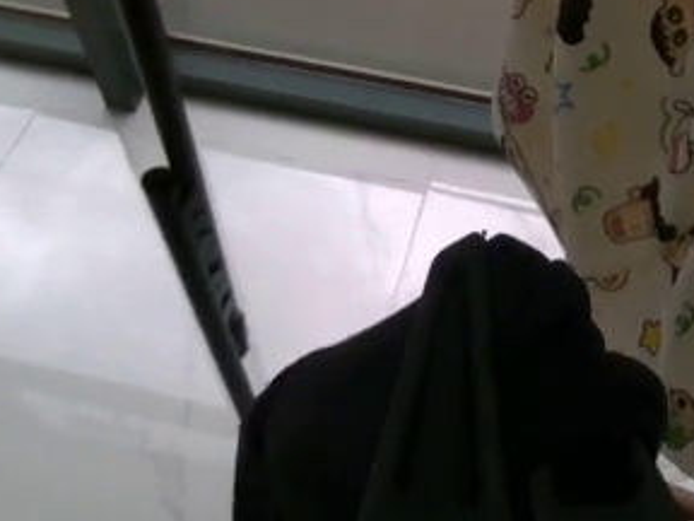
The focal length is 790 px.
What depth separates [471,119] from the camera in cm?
151.9

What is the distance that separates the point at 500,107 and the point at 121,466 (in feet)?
2.687

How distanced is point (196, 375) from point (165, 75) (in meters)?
0.834

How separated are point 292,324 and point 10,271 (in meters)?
0.477

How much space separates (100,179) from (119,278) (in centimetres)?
21.8

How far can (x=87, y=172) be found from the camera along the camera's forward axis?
1477 millimetres

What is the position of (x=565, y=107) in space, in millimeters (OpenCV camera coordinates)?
(143, -100, 507)

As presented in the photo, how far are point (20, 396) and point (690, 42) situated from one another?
43.80 inches

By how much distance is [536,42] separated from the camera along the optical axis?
557 mm

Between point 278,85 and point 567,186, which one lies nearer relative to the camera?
point 567,186

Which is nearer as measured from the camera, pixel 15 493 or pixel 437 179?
pixel 15 493

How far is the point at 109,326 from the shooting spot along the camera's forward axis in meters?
1.302

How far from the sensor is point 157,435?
1.205m

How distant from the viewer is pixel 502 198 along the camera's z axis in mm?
1465

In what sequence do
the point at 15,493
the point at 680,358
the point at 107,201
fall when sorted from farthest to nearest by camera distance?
the point at 107,201 > the point at 15,493 > the point at 680,358

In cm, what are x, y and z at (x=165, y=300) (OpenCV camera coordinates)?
(-29.6, 6.8, 132.8)

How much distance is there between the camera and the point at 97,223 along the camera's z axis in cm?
141.2

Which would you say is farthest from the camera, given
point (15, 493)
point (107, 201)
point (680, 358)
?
point (107, 201)

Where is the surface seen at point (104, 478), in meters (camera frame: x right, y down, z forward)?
(-0.348, 0.318, 1.165)

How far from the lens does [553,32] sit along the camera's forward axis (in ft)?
1.729

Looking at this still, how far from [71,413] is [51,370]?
84 millimetres

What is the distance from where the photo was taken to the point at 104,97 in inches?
61.88
